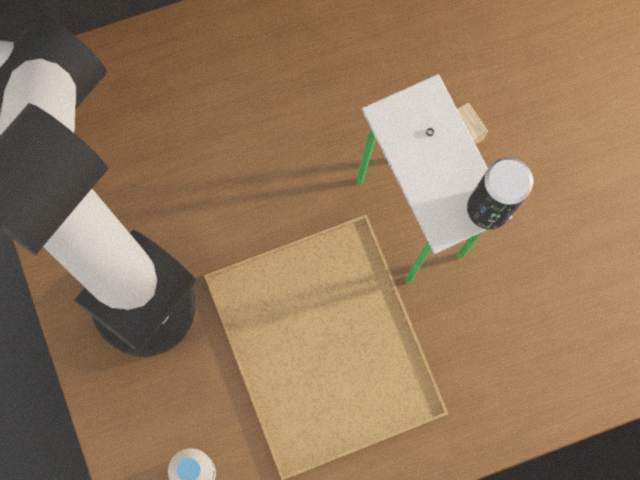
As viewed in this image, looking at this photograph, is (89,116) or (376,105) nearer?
(376,105)

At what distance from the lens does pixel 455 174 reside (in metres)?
1.504

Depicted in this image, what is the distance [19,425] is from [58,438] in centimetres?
8.5

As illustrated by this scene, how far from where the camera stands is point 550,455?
2617 millimetres

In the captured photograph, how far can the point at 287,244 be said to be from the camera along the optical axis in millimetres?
1761

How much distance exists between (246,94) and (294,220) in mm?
200

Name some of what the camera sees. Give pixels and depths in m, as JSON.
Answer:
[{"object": "bottle", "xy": [191, 466], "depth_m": 1.561}]

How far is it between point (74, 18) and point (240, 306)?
470 mm

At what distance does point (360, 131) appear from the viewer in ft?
5.952

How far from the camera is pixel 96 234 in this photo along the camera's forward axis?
1387mm

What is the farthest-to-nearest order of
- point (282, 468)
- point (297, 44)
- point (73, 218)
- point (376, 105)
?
point (297, 44)
point (282, 468)
point (376, 105)
point (73, 218)

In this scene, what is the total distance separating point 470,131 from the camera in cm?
177.3

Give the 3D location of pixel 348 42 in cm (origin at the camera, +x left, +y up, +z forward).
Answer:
(-4.2, 29.0, 184.3)

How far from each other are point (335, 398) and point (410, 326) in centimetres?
14.4

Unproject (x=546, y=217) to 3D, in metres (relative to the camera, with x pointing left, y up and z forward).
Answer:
(-0.325, 0.032, 1.798)

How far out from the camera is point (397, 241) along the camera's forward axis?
178.1cm

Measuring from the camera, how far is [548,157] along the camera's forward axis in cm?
181.8

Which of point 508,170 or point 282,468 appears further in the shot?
point 282,468
